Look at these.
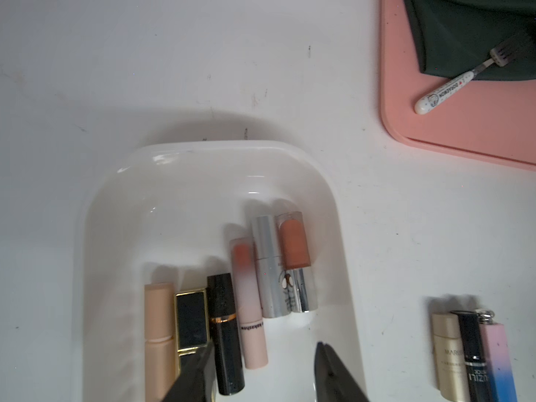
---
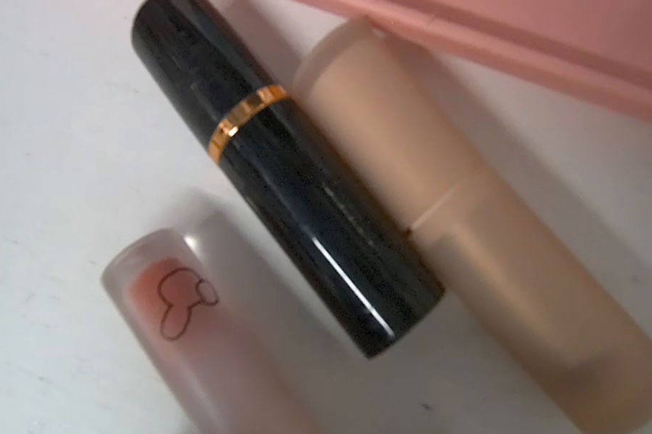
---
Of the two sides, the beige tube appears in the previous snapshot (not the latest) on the left.
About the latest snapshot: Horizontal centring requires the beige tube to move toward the left.
